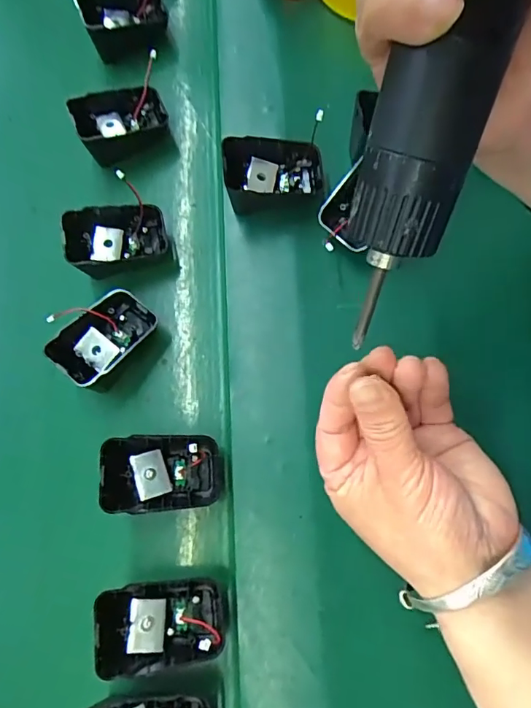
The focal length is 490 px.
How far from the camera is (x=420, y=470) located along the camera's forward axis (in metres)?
0.204

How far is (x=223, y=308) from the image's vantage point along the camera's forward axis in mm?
349

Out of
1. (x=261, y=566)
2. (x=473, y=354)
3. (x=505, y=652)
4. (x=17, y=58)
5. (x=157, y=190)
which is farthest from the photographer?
(x=17, y=58)

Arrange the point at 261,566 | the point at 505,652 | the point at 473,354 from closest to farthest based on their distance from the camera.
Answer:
the point at 505,652 → the point at 261,566 → the point at 473,354

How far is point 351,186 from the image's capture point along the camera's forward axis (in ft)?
1.108

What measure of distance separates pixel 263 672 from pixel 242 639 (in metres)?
0.021

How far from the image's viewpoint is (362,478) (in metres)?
0.221

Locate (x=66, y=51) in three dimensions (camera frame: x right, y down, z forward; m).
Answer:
(-0.276, -0.419, 0.675)

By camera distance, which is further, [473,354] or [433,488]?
[473,354]

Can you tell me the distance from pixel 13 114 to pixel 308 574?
805 mm

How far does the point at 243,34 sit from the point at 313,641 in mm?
442

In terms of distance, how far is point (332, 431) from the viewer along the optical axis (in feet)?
0.739

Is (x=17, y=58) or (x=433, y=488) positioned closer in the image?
(x=433, y=488)

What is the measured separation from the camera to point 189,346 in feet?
1.126

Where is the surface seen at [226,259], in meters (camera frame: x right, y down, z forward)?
(-0.029, -0.070, 0.358)

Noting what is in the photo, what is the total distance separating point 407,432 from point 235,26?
36.9 cm

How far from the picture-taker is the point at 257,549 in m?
0.294

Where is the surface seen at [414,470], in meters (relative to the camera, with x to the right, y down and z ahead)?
(0.063, 0.049, 0.204)

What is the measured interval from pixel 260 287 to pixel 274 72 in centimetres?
17.6

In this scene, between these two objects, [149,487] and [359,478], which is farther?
[149,487]

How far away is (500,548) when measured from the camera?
0.673 ft

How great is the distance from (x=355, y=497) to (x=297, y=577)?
97 mm

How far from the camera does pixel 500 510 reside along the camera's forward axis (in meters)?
0.213
